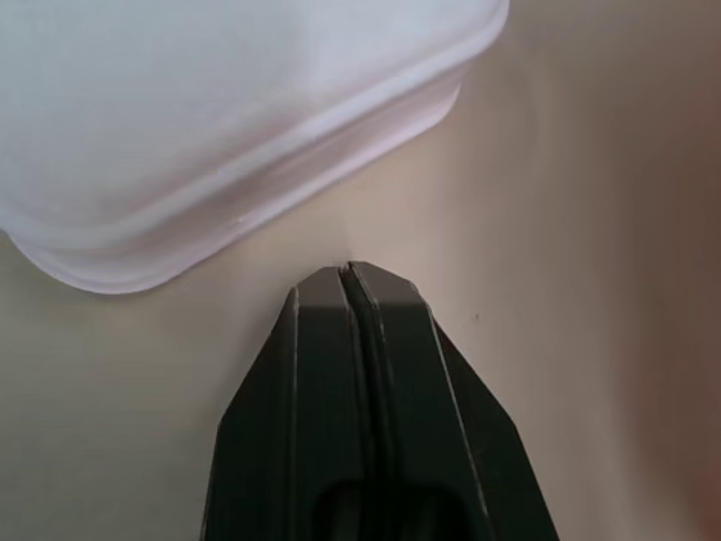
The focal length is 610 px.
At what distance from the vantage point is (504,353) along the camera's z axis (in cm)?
10.4

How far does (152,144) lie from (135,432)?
0.04 meters

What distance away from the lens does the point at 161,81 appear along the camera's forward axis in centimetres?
7.3

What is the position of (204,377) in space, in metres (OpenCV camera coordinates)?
(-0.025, 0.017, 0.095)

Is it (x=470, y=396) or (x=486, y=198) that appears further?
(x=486, y=198)

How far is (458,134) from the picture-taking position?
0.373 ft

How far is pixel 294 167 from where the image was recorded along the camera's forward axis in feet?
0.28

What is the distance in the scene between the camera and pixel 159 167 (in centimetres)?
7.5

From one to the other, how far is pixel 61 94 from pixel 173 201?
0.76 inches

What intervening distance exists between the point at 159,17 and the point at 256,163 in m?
0.02

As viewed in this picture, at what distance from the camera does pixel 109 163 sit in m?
0.07

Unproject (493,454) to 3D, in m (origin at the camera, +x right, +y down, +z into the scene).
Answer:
(0.013, 0.019, 0.063)

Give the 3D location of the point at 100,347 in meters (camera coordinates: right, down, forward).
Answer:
(-0.040, 0.012, 0.091)

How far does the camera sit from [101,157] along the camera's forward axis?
0.07 meters

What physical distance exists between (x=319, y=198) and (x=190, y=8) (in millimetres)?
36

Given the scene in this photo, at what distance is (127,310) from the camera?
0.09 meters

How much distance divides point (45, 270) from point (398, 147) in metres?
0.06

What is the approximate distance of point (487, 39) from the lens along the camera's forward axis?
91 millimetres

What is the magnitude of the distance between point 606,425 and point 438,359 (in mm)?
49

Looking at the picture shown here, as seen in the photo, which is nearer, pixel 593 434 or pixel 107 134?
pixel 107 134
